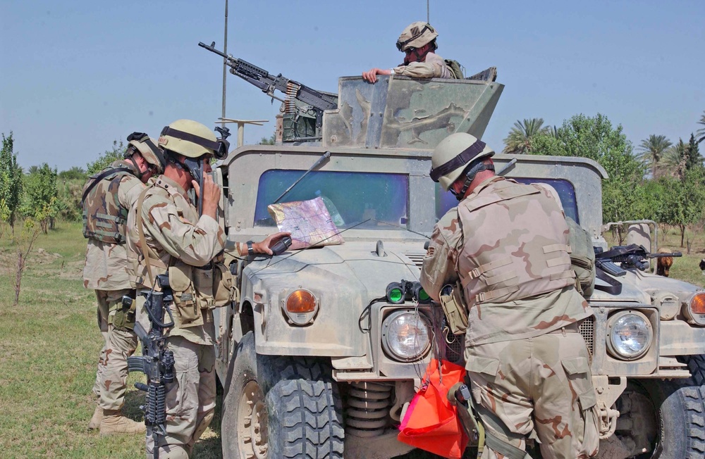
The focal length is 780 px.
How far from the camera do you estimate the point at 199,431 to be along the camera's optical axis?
4016 mm

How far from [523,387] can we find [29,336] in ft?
23.3

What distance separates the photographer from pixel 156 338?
12.0ft

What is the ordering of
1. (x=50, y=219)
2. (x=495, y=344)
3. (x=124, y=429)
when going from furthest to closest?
1. (x=50, y=219)
2. (x=124, y=429)
3. (x=495, y=344)

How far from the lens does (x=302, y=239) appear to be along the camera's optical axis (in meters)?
4.24

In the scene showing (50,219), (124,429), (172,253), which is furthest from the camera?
(50,219)

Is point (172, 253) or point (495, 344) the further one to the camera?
point (172, 253)

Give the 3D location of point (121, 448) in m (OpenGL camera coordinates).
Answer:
(-1.50, -1.43, -5.11)

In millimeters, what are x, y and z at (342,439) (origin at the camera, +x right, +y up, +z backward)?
(-44, -908, -3379)

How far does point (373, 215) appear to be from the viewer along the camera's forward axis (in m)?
4.66

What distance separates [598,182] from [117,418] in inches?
143

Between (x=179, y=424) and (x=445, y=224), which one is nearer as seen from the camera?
(x=445, y=224)

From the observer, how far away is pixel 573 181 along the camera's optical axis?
5.07 m

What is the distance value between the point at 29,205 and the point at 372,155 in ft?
74.8

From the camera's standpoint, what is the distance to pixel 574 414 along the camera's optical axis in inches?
119

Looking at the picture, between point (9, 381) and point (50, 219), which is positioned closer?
point (9, 381)

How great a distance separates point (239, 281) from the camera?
4.34m

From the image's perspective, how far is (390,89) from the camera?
534 centimetres

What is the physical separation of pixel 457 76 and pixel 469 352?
3275 mm

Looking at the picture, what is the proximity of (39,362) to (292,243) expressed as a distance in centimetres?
429

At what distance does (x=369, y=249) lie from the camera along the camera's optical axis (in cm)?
424

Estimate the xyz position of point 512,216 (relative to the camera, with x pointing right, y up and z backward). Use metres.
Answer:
(0.62, 0.05, -3.03)

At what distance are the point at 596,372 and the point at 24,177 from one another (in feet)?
96.1
